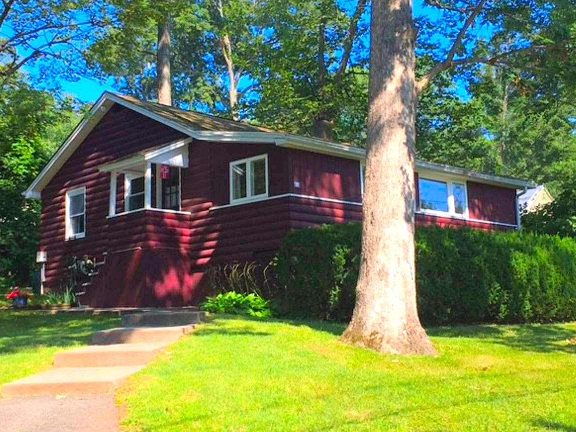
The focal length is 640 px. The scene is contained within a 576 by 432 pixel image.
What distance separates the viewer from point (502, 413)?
5180 millimetres

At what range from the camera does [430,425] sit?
4855 millimetres

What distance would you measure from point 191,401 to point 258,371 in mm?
1233

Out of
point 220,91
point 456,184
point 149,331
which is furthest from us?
point 220,91

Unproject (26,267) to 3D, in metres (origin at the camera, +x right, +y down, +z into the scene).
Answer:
(-9.50, 1.89, 23.30)

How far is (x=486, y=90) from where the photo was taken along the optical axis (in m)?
20.4

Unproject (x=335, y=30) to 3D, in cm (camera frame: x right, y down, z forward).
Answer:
(199, -781, 2695)

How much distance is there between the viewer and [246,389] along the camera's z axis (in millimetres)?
5956

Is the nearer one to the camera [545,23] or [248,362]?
[248,362]

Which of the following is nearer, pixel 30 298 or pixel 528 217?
pixel 30 298

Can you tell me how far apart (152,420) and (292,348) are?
10.7 ft

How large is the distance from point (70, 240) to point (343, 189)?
863cm

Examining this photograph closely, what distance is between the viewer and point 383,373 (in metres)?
6.78

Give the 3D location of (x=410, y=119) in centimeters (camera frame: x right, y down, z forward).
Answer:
(170, -134, 886)

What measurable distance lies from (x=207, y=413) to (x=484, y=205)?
16.7m

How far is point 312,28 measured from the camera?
26384 millimetres

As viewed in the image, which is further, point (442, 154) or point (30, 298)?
point (442, 154)

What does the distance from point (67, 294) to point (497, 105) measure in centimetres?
3550

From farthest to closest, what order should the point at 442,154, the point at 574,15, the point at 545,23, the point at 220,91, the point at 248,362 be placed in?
the point at 220,91 > the point at 442,154 > the point at 545,23 > the point at 574,15 > the point at 248,362

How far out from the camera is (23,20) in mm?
15957

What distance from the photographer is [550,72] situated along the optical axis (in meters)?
14.8

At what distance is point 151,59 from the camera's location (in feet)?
136

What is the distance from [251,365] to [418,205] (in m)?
11.9
